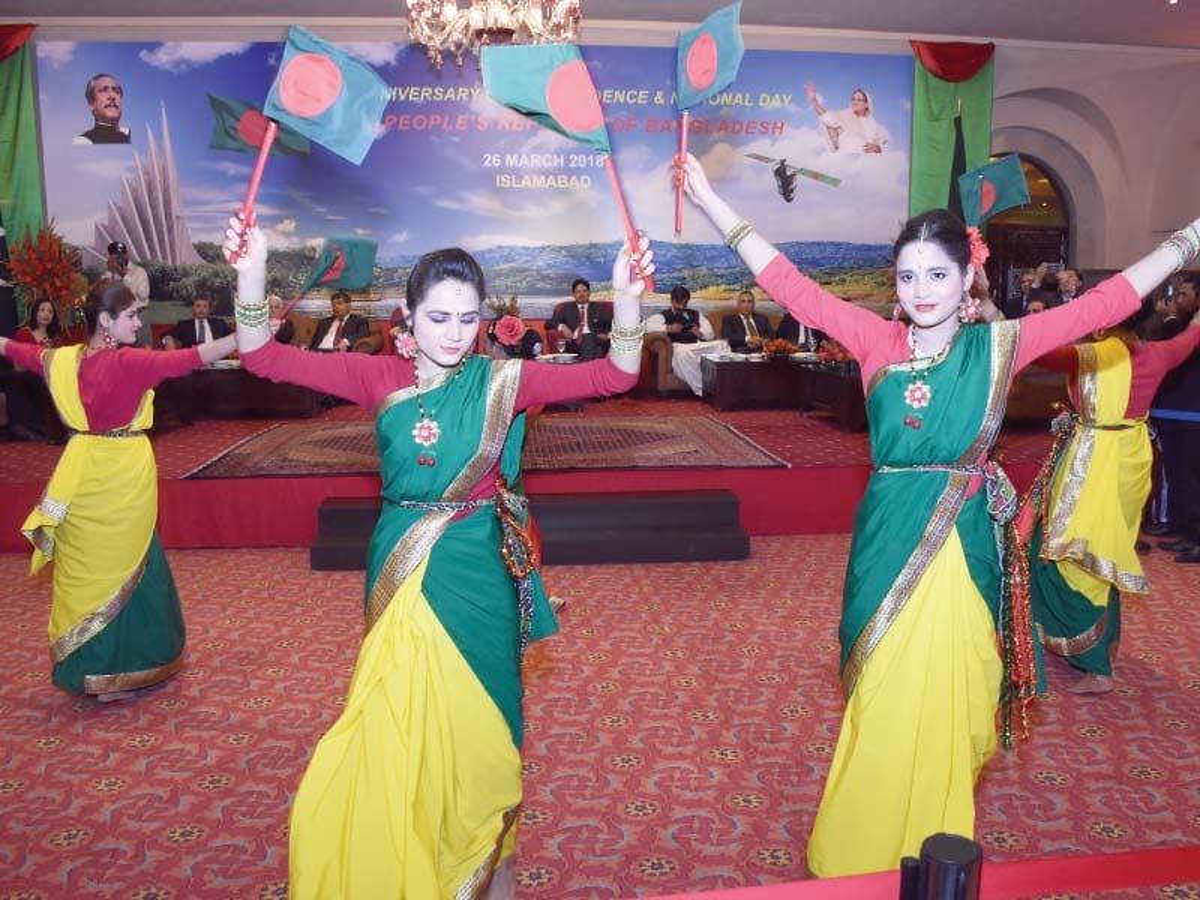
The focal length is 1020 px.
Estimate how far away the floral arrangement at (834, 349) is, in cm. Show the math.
Endpoints: (814, 353), (848, 353)
Actual span ≈ 27.2 cm
Apparent span = 848 − 814 = 34 px
Depth = focal length × actual span / apparent span = 1020 × 27.2 / 34 = 816.0 cm
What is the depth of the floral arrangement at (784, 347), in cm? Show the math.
Endpoints: (763, 350), (800, 349)
Actual span ≈ 31.5 cm
Apparent span = √((800 − 763)² + (350 − 349)²) = 37 px
Depth = focal length × actual span / apparent span = 1020 × 31.5 / 37 = 868.4 cm
